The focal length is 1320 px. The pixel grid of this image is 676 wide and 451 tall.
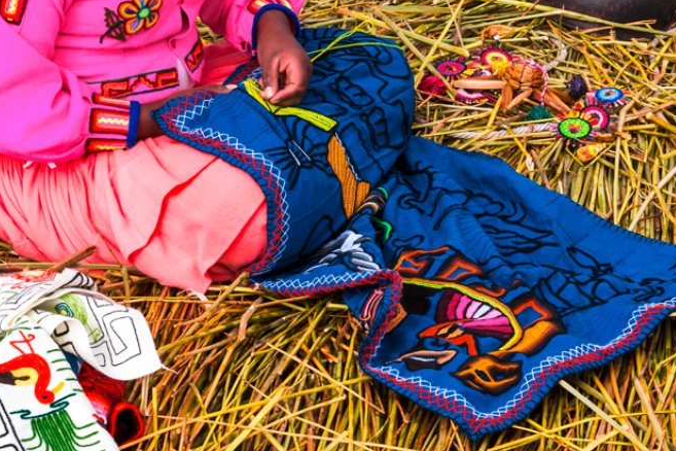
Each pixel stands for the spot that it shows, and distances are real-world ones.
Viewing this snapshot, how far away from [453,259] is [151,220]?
50 cm

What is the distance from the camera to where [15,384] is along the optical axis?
182 cm

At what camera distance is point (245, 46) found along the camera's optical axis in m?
2.42

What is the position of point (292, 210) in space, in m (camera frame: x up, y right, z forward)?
(0.02, -0.07, 2.07)

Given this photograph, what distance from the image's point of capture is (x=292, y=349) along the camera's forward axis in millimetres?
2023

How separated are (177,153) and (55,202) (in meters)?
0.22

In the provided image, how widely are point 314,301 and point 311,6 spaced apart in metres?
1.05

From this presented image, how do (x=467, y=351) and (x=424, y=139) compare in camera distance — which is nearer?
(x=467, y=351)

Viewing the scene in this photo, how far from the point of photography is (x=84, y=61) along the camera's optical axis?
2145mm

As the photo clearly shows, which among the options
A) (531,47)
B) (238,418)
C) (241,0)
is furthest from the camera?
(531,47)

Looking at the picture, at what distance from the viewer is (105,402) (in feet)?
6.21

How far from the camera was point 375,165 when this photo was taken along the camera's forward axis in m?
2.33

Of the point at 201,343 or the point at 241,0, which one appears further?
the point at 241,0

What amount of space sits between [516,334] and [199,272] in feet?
1.65

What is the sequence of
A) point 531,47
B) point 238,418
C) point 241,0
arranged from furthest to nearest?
point 531,47
point 241,0
point 238,418

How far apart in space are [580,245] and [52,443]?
3.12ft

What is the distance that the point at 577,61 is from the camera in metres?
2.82

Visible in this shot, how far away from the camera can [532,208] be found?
7.67 ft

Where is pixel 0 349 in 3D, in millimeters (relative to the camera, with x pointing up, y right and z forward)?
(-172, -470, 1859)

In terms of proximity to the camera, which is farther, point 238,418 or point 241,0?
point 241,0

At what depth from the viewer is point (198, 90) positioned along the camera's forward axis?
2230mm

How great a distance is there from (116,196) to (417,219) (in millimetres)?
527

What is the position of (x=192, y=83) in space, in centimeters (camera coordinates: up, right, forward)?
(25, -26, 232)
